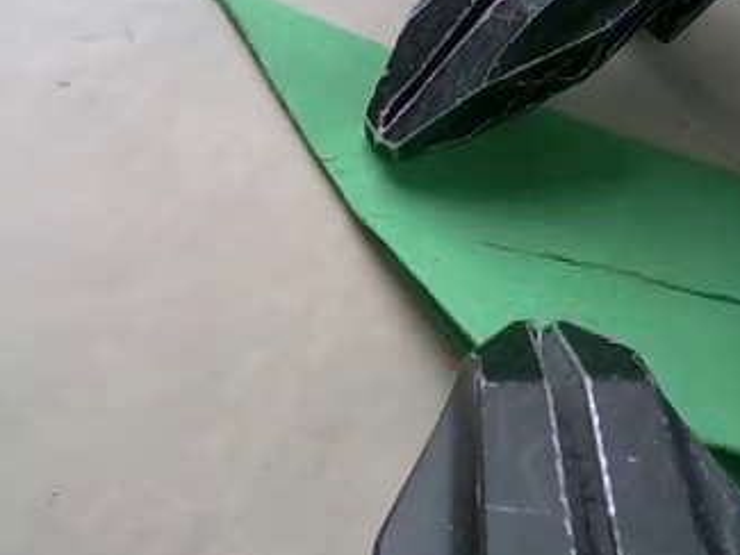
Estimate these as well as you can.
how far away is the surface at (103,446) from the surface at (650,492)
Report lengths in inches.
2.9
How far is the surface at (103,446) from me, looking through this camera? Report lengths in inches.
4.5
Give me the direct distance from the surface at (210,226) to the surface at (69,67). Report lengths in inches.
1.4
Estimate how far from the lens the surface at (69,67) is. Report lengths in inches.
5.8
which one closer to camera, the surface at (210,226) or the surface at (650,492)?
surface at (650,492)
how far away is the surface at (354,80) from the surface at (265,103)
Report lengths in inches.
0.6
Tell me the distance from the viewpoint to the surface at (265,103). Report lengths in inches.
5.9
